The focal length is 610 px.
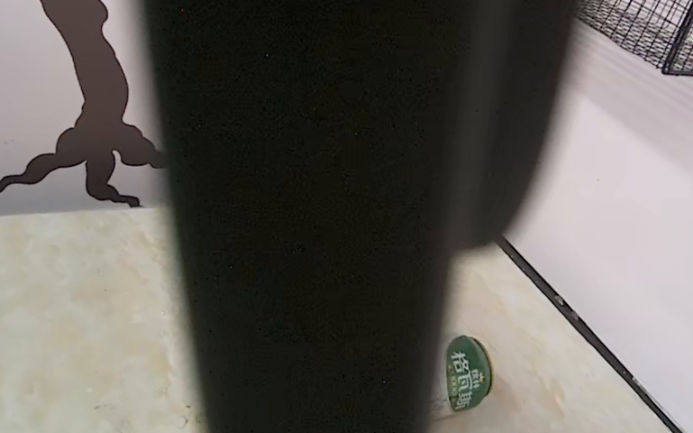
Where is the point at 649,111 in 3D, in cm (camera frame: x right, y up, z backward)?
(34.1, 11.5, -69.8)

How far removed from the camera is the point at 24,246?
2.038 feet

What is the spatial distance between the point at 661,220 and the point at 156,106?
0.755 meters

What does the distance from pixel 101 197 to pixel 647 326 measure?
2.211ft

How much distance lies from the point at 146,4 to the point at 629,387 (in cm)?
75.1

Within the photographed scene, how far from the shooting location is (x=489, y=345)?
687mm

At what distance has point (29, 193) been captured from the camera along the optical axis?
72.5 cm

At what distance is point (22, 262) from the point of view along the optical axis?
23.84 inches

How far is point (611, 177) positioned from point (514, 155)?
76.3 centimetres

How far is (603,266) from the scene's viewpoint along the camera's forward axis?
0.763 metres

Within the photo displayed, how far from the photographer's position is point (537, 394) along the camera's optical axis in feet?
2.109

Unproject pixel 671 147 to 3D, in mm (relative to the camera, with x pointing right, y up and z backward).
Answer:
(354, 74, -679)

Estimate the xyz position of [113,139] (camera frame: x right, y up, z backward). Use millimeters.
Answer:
(-290, 92, -733)

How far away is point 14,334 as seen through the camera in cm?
53.5

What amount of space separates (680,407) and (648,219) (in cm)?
18.9

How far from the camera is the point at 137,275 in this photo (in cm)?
63.1

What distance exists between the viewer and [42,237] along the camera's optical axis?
0.637 meters

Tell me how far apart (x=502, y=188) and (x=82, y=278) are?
0.630 m
